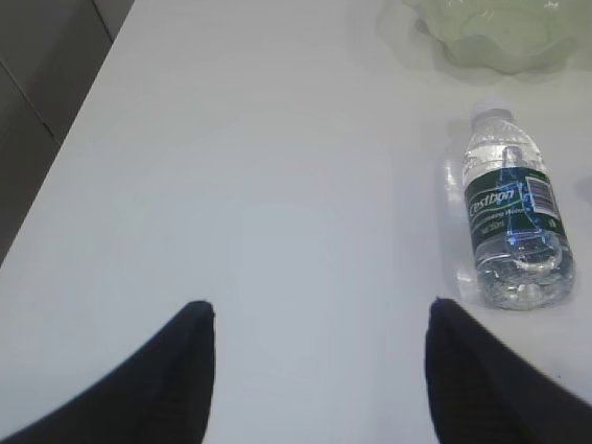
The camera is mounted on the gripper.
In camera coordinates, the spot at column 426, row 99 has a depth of 19.3 in.
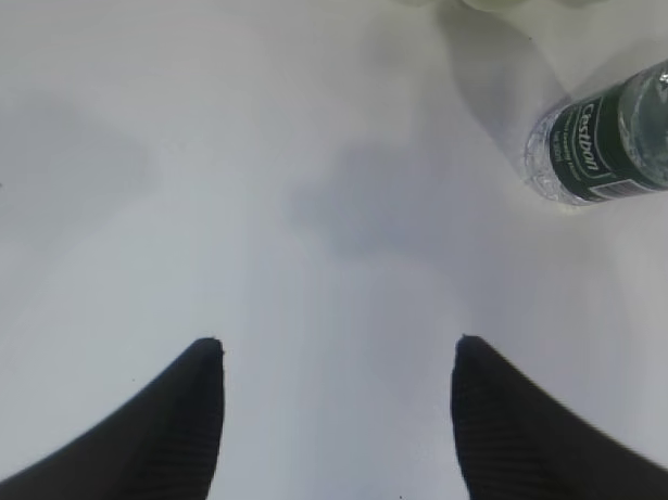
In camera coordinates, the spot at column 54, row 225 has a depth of 10.2 in.
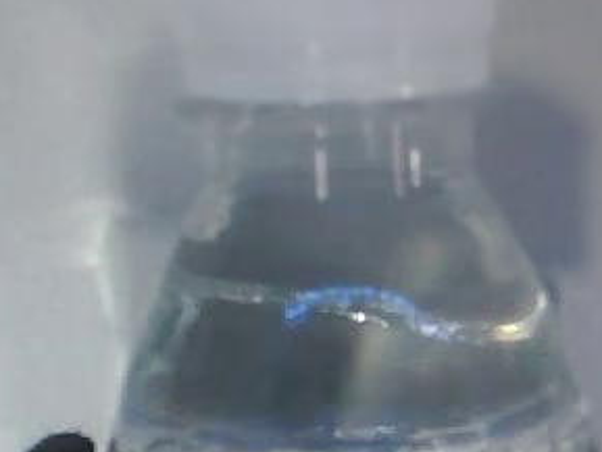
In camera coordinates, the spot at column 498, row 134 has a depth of 5.2 in.
